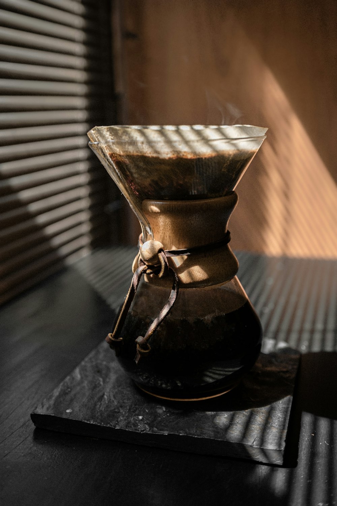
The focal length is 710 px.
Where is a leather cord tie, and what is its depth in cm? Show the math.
Location: (160, 270)
Edge pixels: (116, 354), (227, 230)
Size in the image = sqrt((227 - 116)^2 + (354 - 230)^2) = 166 px
True size: about 13.0 cm
Distance = focal length * true size / size in the image = 710 * 13.0 / 166 = 55.6 cm
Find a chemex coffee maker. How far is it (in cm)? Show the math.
Location: (183, 256)
Edge pixels: (175, 127), (191, 398)
Size in the image = sqrt((191 - 175)^2 + (398 - 127)^2) = 271 px
True size: about 21.5 cm
Distance = focal length * true size / size in the image = 710 * 21.5 / 271 = 56.3 cm
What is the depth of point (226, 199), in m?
0.566
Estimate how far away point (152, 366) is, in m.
0.561
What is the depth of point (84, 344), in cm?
74.9
